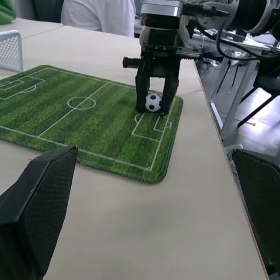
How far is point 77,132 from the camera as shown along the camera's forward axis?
241 mm

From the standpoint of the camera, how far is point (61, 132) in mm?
236

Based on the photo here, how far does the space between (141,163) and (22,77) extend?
243 millimetres

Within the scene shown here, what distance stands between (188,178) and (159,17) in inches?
7.19

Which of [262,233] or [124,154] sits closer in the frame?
[262,233]

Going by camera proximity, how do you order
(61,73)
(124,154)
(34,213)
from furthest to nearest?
(61,73)
(124,154)
(34,213)

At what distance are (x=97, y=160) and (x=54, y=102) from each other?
123 mm

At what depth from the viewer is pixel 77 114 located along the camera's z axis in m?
0.27

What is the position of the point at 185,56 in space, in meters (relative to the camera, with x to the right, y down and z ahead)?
(0.057, -0.106, 0.291)

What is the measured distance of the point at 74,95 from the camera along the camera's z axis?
0.32m

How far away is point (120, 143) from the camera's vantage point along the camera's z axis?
23.8 centimetres

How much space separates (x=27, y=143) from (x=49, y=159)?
0.16 m

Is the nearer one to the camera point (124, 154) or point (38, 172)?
point (38, 172)

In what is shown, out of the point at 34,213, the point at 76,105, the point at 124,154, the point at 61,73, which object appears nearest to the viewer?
the point at 34,213

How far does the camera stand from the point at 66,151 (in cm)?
9.1

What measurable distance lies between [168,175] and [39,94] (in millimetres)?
203

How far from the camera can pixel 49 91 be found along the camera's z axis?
312mm

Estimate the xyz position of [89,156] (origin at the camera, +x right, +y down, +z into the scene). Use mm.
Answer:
(-47, 15, 213)

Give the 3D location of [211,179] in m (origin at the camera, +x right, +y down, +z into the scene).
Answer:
(0.069, 0.039, 0.222)

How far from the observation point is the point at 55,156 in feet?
0.27

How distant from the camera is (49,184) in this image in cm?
7.1

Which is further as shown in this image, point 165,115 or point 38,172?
point 165,115
